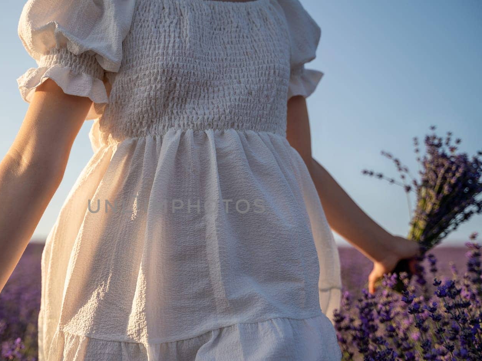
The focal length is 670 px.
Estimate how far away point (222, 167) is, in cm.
87.4
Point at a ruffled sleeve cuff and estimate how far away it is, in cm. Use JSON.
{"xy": [66, 75], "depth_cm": 85.0}
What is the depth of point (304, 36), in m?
1.068
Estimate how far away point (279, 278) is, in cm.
83.0
